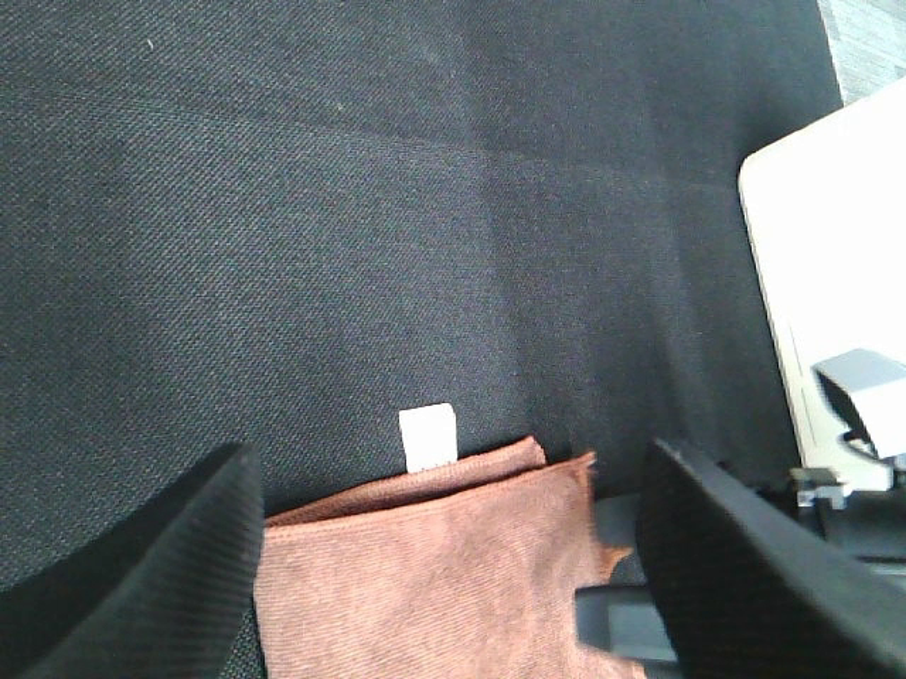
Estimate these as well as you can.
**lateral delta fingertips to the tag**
left: 0.008 m

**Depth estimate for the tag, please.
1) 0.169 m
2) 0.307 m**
2

